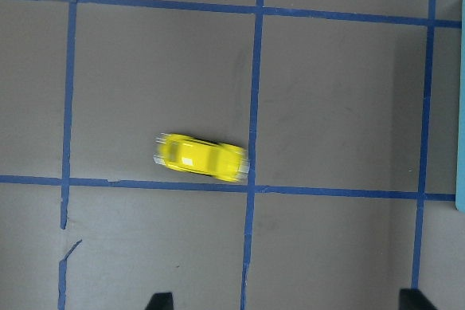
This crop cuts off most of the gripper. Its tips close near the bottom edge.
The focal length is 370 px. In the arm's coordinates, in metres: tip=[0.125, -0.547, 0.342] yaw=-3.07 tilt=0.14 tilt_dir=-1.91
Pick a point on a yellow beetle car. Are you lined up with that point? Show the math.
Yellow beetle car: at (221, 161)
Spot straight below the gripper: (252, 213)
Offset right in the picture ≈ -0.039 m
Offset up in the picture ≈ 0.071 m
Picture right, in the arm's axes = (cos(yaw), sin(yaw)) = (cos(-3.07), sin(-3.07)) = (-0.997, -0.072)
Picture up, in the arm's axes = (-sin(yaw), cos(yaw)) = (0.072, -0.997)
Move = offset right × picture right + offset up × picture up = -0.039 × (-0.997, -0.072) + 0.071 × (0.072, -0.997) = (0.044, -0.068) m
Target = tip + move = (0.125, -0.547) + (0.044, -0.068) = (0.169, -0.615) m
Distance to move = √(0.044² + (-0.068)²) = 0.081 m
Lined up (within 0.02 m)? 0.081 ≥ 0.02, so no
